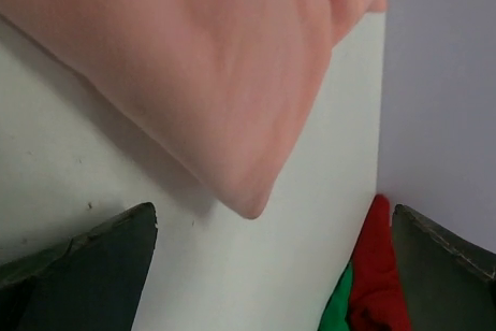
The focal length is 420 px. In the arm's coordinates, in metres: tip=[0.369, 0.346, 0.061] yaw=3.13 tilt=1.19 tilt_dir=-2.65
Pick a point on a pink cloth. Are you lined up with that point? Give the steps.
Pink cloth: at (203, 15)
Going straight down, the gripper lands at: (160, 186)
Gap right in the image ~ -0.006 m, ignoring height (the point only appears right of the landing spot because of the viewpoint)
Gap up in the image ~ 0.067 m
Image right, in the arm's axes = (cos(yaw), sin(yaw)) = (cos(3.13), sin(3.13)) = (-1.000, 0.012)
Image up, in the arm's axes = (-sin(yaw), cos(yaw)) = (-0.012, -1.000)
Move = gap right * image right + gap up * image up = -0.006 * (-1.000, 0.012) + 0.067 * (-0.012, -1.000) = (0.005, -0.067) m
New position = tip + move = (0.369, 0.346) + (0.005, -0.067) = (0.374, 0.279) m
Length of the move = sqrt(0.005**2 + (-0.067)**2) = 0.067 m
Lined up (within 0.02 m)? 0.067 >= 0.02, so no
